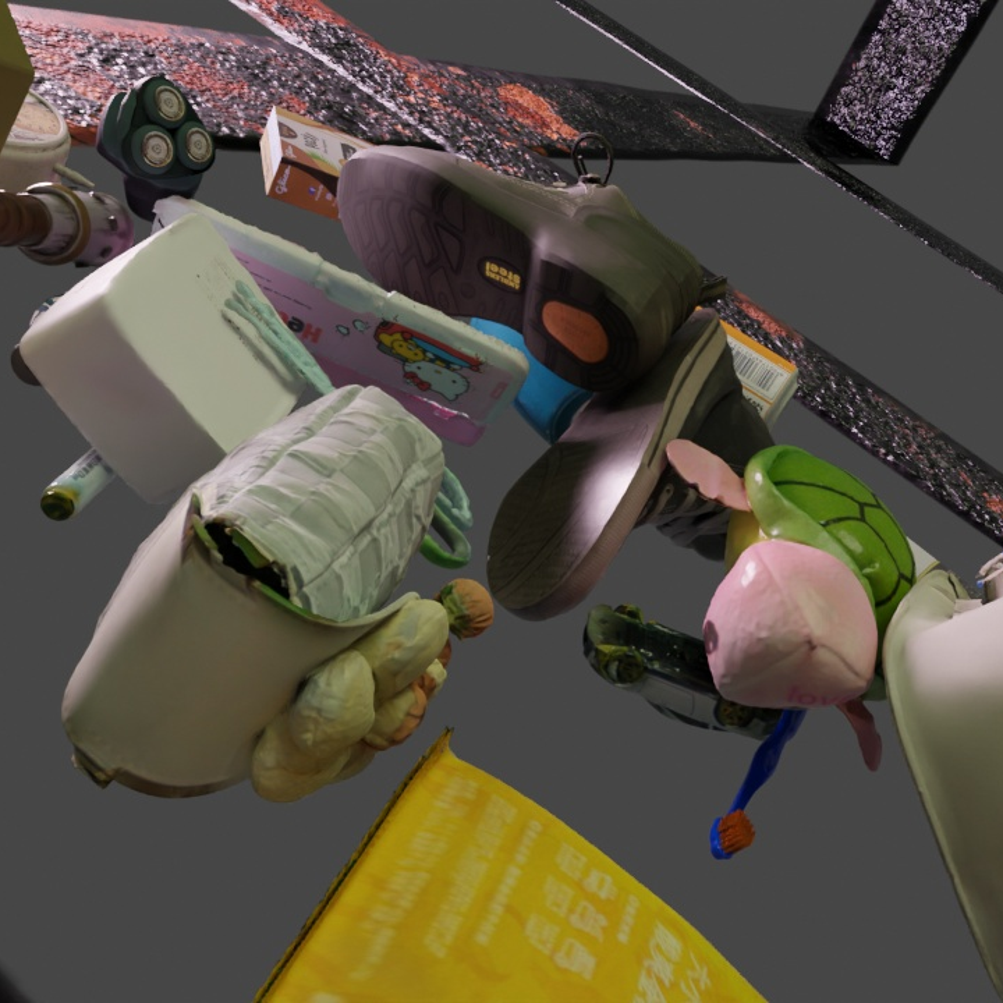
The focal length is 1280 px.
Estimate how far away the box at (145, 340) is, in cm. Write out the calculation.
Endpoints: (69, 420), (256, 283)
Real size ≈ 10.3 cm
Size in the image = √((256 - 69)² + (420 - 283)²) = 232 px
Distance = focal length · real size / size in the image = 1280 · 10.3 / 232 = 56.8 cm
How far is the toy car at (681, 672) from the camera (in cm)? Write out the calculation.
Endpoints: (584, 625), (777, 721)
Real size ≈ 10.4 cm
Size in the image = √((777 - 584)² + (721 - 625)²) = 216 px
Distance = focal length · real size / size in the image = 1280 · 10.4 / 216 = 61.6 cm
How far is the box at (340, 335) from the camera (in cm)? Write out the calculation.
Endpoints: (154, 228), (509, 404)
Real size ≈ 21.7 cm
Size in the image = √((509 - 154)² + (404 - 228)²) = 396 px
Distance = focal length · real size / size in the image = 1280 · 21.7 / 396 = 70.1 cm
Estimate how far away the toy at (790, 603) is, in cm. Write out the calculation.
Endpoints: (673, 441), (877, 768)
Real size ≈ 19.0 cm
Size in the image = √((877 - 673)² + (768 - 441)²) = 385 px
Distance = focal length · real size / size in the image = 1280 · 19.0 / 385 = 63.2 cm
